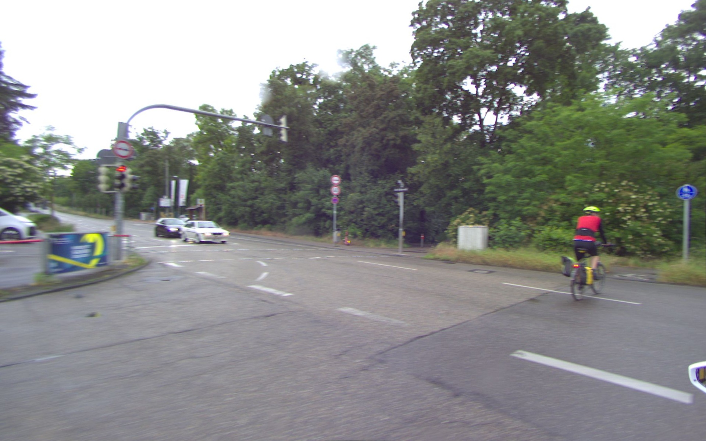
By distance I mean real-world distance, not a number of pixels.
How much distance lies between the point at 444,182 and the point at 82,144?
111 ft

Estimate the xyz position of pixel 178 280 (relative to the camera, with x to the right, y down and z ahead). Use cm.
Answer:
(-439, 136, 895)

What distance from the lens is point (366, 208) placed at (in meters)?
26.3

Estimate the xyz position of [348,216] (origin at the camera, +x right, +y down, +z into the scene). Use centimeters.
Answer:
(-53, -53, 2806)

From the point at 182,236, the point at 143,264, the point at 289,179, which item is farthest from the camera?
the point at 289,179

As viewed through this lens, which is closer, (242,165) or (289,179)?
(289,179)

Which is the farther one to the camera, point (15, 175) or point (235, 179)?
point (235, 179)

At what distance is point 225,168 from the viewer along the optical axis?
45.0m

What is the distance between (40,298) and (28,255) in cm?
770

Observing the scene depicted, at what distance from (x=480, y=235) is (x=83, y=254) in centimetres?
1345

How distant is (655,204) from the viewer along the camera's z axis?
1632cm

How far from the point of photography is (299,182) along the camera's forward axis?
33969 mm

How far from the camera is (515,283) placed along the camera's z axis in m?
8.85

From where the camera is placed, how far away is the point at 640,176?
17.0 metres

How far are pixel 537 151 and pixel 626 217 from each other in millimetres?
4917

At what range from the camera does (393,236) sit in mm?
28209

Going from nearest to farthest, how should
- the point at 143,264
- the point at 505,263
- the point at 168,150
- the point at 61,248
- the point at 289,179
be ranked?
the point at 61,248, the point at 143,264, the point at 505,263, the point at 289,179, the point at 168,150

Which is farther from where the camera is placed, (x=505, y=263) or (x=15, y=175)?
(x=15, y=175)

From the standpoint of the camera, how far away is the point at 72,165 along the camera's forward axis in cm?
3353

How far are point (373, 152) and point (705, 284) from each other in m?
21.8

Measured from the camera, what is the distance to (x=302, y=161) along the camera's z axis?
126ft

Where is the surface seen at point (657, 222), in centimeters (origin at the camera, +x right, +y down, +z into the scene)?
(1317, -5, 1579)

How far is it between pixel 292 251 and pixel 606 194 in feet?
47.6
